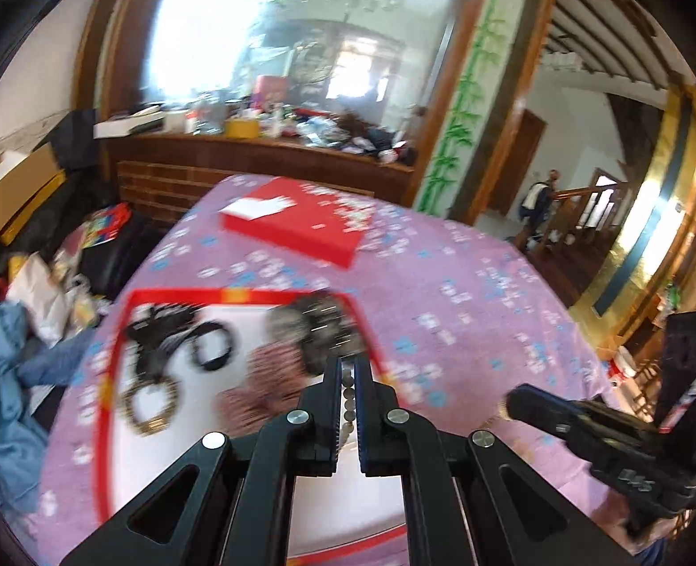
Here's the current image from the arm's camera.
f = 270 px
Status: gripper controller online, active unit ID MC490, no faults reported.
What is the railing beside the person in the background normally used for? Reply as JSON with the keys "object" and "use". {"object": "railing", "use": "giving people something to hold and keeping them from falling"}
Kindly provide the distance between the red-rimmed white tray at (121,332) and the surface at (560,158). 578.6 centimeters.
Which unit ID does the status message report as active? The active unit ID is MC490.
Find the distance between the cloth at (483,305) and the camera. 46.0 centimeters.
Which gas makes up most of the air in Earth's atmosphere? Nitrogen makes up most of the air in Earth's atmosphere.
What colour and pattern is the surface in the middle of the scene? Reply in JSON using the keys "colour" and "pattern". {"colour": "purple", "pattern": "small white and blue flowers or patches"}
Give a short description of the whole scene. A black gripper reaches over a purple patterned table, where an open white container with a red rim holds hair ties and other small accessories. Behind it are a flat red box and a wooden ledge crowded with odds and ends below a large mirror or window. A person can be seen in the background near a wooden railing, and clothes and bags are piled at the left.
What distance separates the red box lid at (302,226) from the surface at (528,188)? 523.7 centimeters.
